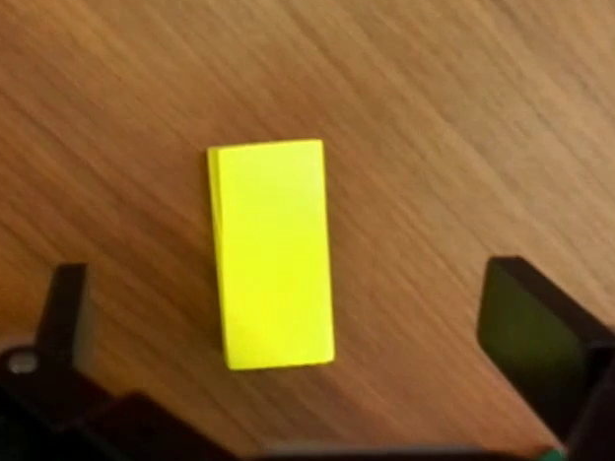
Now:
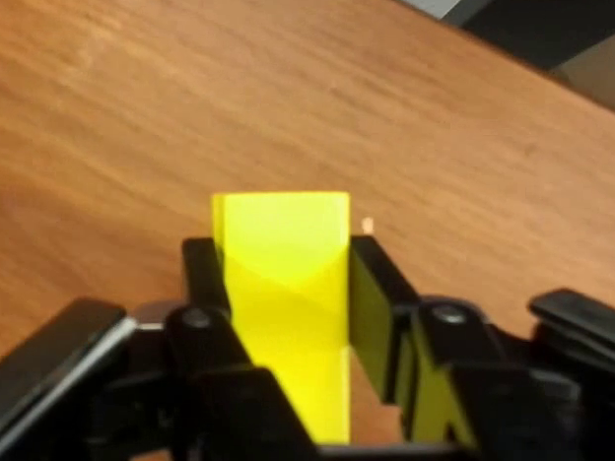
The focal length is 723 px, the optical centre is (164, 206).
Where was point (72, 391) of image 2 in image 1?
on the gripper
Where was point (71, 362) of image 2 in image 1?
on the gripper
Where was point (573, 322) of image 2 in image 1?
on the gripper
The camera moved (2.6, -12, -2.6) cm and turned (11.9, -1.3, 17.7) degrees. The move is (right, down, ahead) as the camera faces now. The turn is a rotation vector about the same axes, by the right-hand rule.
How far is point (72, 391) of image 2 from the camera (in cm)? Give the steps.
Same point in image 1: it moves with the camera, so can't triangulate
Estimated depth ~ 10.6 cm
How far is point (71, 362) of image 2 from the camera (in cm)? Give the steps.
Same point in image 1: it moves with the camera, so can't triangulate
Estimated depth ~ 11.2 cm
